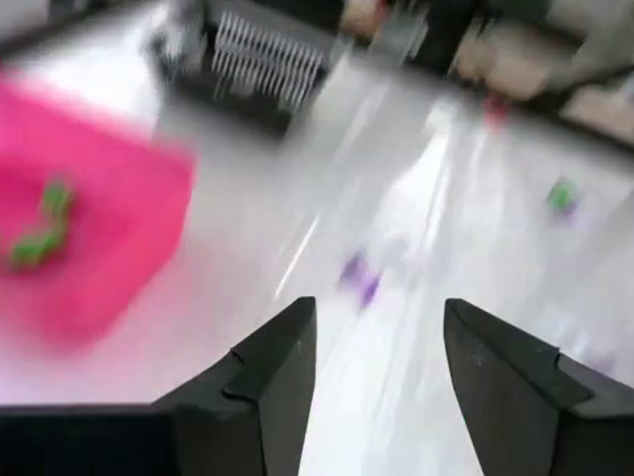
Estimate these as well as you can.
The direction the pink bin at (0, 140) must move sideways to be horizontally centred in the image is right.
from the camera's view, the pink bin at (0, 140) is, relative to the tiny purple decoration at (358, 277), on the left.
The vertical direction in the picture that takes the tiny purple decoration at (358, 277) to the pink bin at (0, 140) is up.
